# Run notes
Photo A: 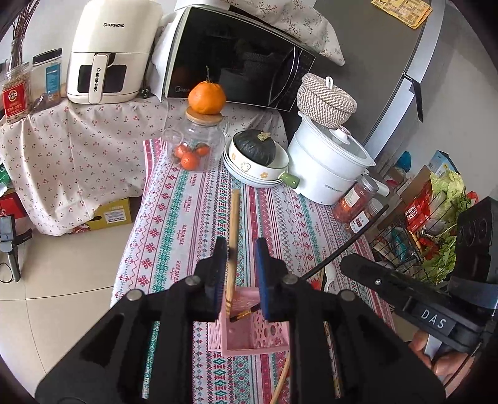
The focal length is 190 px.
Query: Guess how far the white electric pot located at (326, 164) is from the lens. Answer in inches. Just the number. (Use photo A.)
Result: 16.2
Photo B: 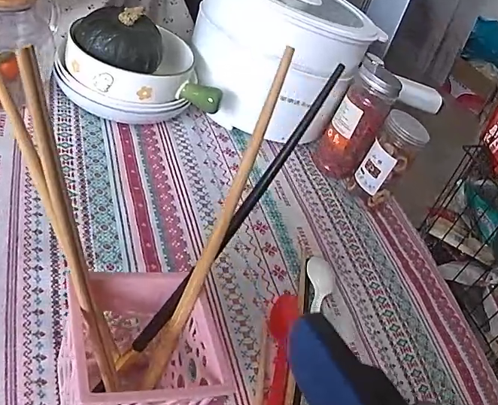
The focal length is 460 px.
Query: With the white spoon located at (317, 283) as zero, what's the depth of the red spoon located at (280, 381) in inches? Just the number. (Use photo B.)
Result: -3.5
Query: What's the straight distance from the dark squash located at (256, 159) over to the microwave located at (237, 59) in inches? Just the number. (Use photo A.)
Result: 10.8
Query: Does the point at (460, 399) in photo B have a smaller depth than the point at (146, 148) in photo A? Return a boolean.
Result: True
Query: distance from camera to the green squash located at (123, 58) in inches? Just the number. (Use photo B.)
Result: 17.7
